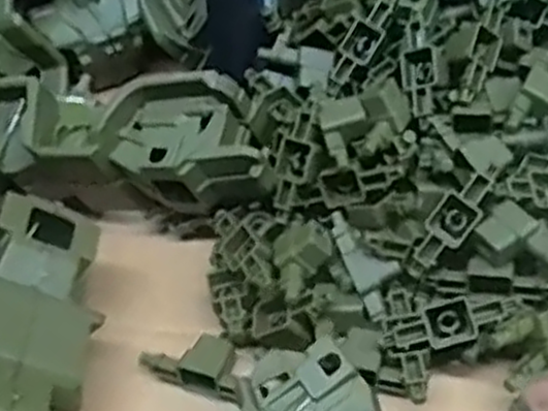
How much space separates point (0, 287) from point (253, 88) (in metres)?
0.18

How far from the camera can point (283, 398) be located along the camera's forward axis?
0.35 metres

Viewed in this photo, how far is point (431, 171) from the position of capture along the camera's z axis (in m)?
0.42

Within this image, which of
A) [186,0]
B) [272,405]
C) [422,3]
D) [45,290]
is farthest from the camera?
[186,0]

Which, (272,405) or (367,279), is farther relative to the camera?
(367,279)

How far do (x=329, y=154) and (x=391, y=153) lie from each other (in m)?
0.03

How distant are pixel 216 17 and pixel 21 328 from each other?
0.644 ft

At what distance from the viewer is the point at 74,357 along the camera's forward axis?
37.3 centimetres

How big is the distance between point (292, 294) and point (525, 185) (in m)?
0.13

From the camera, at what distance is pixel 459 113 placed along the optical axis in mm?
432

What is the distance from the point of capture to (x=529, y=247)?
372 mm

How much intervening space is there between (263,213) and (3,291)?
14.5 centimetres

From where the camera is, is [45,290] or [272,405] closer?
[272,405]

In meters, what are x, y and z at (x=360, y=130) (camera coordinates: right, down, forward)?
(0.047, -0.040, 0.425)

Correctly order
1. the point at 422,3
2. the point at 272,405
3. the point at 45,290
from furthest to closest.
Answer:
the point at 422,3 → the point at 45,290 → the point at 272,405

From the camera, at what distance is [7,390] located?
345 millimetres

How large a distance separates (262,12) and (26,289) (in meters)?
0.22

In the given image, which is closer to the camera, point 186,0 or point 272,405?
point 272,405

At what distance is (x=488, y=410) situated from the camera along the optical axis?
14.68 inches

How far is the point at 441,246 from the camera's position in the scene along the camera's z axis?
0.39 metres

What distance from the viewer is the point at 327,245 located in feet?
1.34

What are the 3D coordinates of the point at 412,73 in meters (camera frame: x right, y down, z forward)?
(0.077, -0.073, 0.439)

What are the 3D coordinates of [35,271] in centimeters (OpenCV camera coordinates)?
(-11.4, 3.1, 38.8)
